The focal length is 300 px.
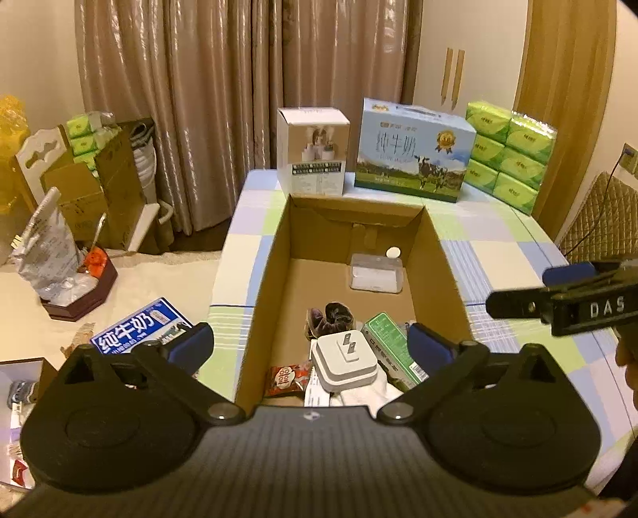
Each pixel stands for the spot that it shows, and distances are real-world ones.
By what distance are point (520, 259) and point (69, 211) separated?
4.426 feet

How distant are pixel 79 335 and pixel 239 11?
1.460m

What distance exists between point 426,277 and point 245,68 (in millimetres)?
1313

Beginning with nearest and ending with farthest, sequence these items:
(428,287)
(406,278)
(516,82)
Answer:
(428,287) → (406,278) → (516,82)

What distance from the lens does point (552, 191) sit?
2.727 feet

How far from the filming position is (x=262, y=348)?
12.15 inches

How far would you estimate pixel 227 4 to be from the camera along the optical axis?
994mm

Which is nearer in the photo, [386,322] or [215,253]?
[386,322]

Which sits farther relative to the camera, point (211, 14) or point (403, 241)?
point (211, 14)

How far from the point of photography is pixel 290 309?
0.438m

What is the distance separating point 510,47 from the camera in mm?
574

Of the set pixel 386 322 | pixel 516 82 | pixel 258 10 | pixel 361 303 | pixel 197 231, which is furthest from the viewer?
pixel 197 231

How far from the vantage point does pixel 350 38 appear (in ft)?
3.779

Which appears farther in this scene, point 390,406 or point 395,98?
point 395,98

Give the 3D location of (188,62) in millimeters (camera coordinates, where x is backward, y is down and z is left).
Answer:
(-1161, -941, 607)

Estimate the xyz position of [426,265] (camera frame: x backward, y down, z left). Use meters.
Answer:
(-0.409, 0.019, -0.167)

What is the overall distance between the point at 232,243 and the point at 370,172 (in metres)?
0.370

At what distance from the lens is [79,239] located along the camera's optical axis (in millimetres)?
846

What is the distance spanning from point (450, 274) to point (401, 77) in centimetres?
138.0

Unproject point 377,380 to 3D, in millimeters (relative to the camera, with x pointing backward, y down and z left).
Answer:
(-311, 146, -75)

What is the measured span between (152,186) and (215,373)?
1.364 meters

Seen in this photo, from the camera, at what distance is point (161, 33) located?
1017mm

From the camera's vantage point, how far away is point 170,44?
1.084m
